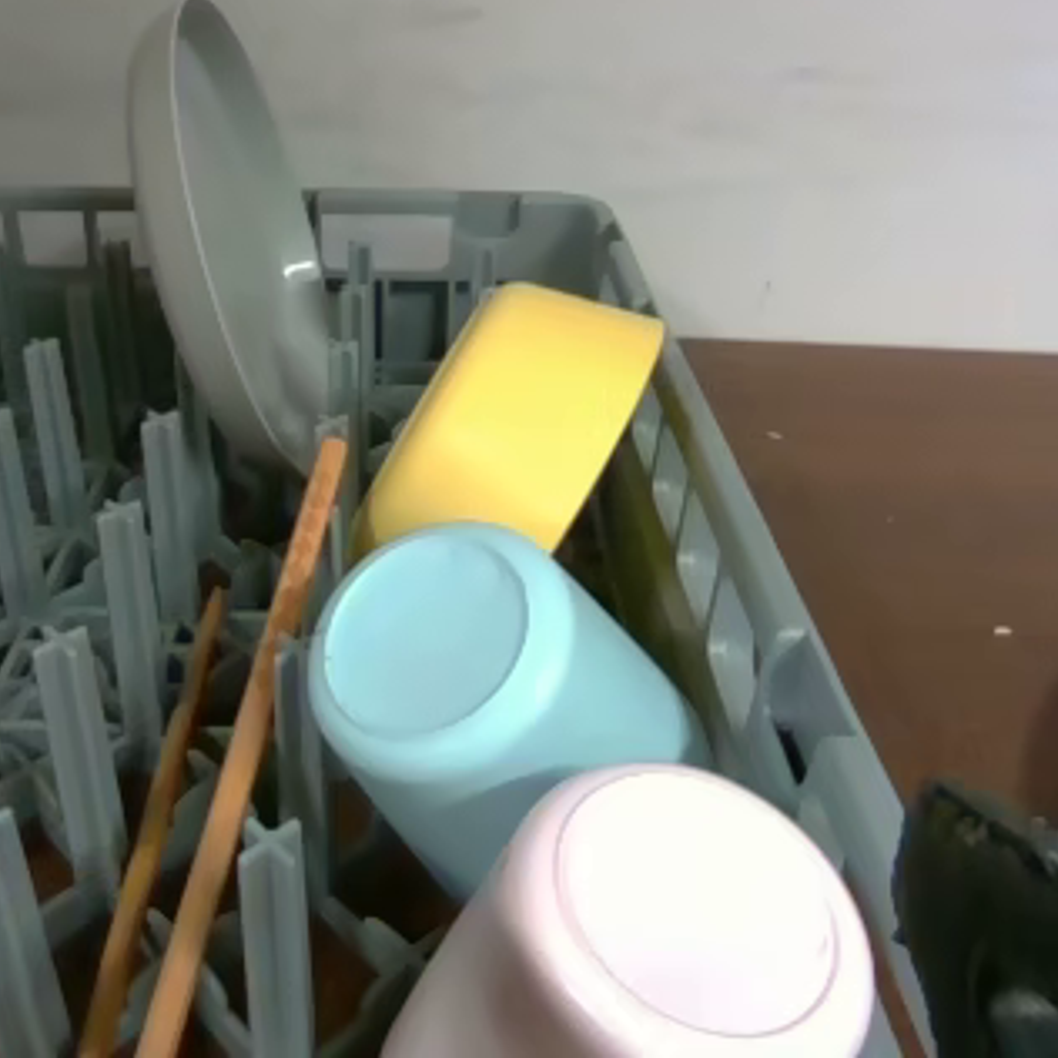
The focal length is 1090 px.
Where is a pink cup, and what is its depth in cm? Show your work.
Pixel: (661, 935)
Edges: (467, 912), (855, 912)
Size in the image = 855 − 467 = 388 px
Physical size ≈ 6.2 cm
Distance = focal length × physical size / size in the image = 1090 × 6.2 / 388 = 17.4 cm
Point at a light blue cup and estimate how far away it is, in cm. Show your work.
Pixel: (490, 691)
Edges: (365, 786), (601, 609)
Size in the image = √((601 − 365)² + (786 − 609)²) = 295 px
Physical size ≈ 5.9 cm
Distance = focal length × physical size / size in the image = 1090 × 5.9 / 295 = 21.8 cm
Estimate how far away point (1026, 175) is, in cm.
55.6
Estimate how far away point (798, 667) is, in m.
0.22
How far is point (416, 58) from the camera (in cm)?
56.3
